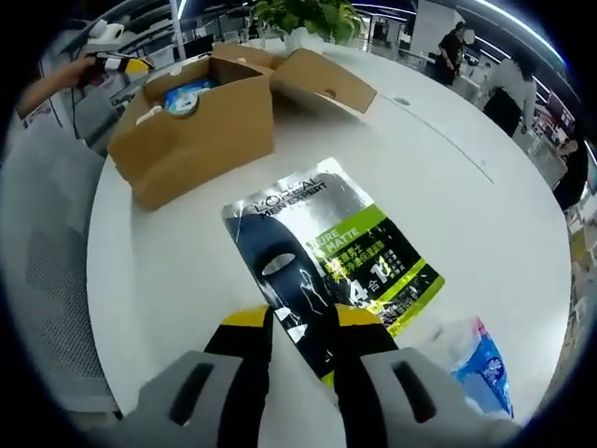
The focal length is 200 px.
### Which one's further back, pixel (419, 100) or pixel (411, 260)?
Pixel (419, 100)

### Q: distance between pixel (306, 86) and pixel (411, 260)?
Approx. 0.185m

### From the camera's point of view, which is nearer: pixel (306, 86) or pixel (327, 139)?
Pixel (306, 86)

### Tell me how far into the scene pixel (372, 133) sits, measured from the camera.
Approx. 0.237m

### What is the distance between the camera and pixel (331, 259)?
Approx. 0.141m

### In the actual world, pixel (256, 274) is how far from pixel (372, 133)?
Approx. 0.230m

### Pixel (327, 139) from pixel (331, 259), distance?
Approx. 0.152m

